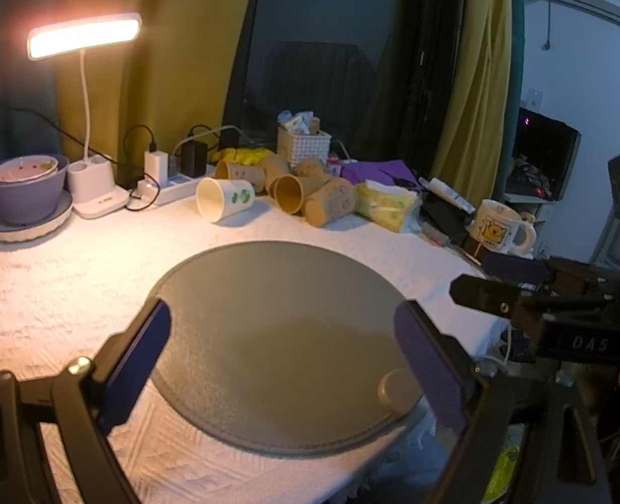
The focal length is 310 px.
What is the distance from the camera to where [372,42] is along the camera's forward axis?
91.3cm

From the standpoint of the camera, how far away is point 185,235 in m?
0.435

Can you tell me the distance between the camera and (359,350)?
308mm

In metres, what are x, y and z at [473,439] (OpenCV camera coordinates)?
(0.040, 0.045, 0.056)

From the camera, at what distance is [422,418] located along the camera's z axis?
0.826 ft

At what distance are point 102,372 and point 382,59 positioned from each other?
4.120 feet

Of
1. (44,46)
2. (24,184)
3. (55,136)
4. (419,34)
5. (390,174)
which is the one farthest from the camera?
(419,34)

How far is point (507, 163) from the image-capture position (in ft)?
3.468

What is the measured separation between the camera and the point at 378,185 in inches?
22.18

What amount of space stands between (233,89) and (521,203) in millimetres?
1339

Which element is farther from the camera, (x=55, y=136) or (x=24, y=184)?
(x=55, y=136)

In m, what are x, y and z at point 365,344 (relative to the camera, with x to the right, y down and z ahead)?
(0.060, 0.099, 0.316)

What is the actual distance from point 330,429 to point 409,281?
0.267 metres

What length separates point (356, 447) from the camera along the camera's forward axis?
0.708 ft

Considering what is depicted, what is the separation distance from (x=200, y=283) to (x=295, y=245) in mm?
167

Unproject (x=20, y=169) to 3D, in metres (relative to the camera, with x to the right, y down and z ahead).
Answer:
(-0.463, -0.120, 0.319)

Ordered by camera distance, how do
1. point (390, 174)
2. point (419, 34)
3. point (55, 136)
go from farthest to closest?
point (419, 34), point (390, 174), point (55, 136)

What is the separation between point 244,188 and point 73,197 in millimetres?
304

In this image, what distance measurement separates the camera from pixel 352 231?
540mm

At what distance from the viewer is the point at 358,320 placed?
34.7cm

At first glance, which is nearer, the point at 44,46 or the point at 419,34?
the point at 44,46

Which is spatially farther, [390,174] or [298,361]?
[390,174]

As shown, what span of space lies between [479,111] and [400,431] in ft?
3.916
